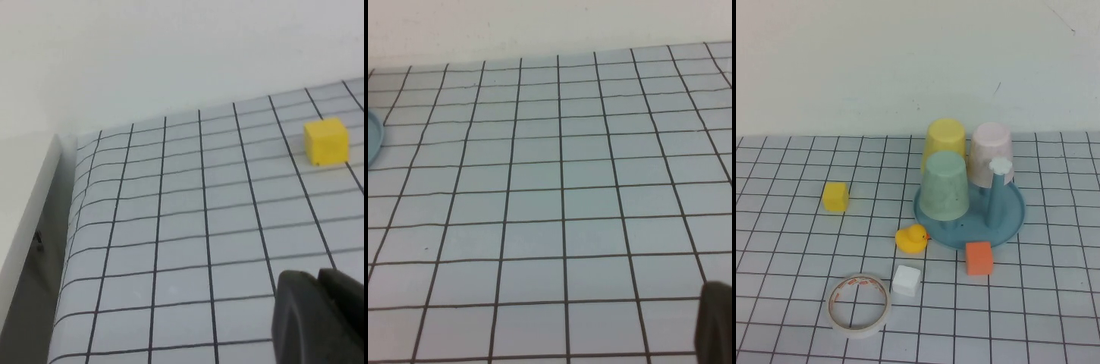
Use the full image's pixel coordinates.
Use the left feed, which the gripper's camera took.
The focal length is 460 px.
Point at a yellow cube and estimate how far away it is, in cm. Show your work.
Position in the image: (326, 141)
Edges: (326, 119), (326, 165)
Size in the image = 165 - 119 = 46 px
Real size ≈ 4.8 cm
Distance from the camera = focal length · real size / size in the image = 460 · 4.8 / 46 = 48.0 cm
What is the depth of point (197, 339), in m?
0.338
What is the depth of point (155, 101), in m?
0.663
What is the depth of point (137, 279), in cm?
40.5
